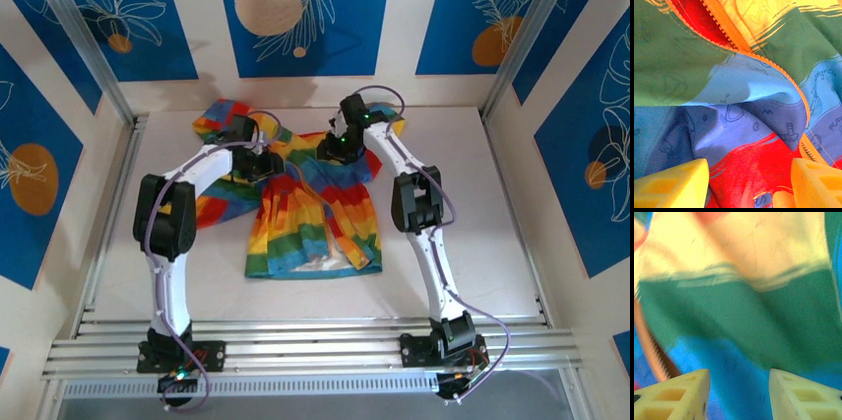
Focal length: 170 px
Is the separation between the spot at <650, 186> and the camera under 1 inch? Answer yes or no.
No.
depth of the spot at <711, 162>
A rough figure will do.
Roughly 4 inches.
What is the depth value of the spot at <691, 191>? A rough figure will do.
Roughly 3 inches.
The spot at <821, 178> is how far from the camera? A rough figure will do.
Roughly 3 inches.
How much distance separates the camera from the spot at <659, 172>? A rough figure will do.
Roughly 3 inches.
